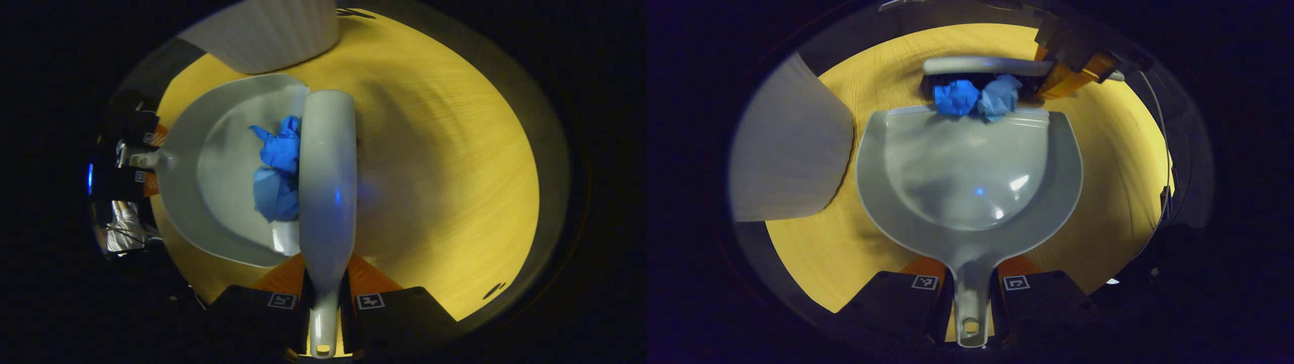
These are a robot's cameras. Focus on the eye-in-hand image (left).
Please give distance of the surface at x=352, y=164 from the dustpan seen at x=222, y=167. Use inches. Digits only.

5.9

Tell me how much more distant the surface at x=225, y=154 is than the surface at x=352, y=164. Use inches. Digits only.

2.5

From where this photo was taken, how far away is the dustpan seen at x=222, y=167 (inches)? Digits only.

6.3

